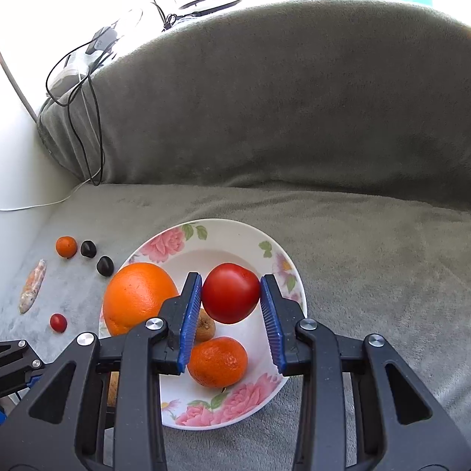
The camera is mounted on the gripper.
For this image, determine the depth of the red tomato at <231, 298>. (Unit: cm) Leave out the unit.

11.0

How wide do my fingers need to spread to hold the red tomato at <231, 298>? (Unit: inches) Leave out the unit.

1.2

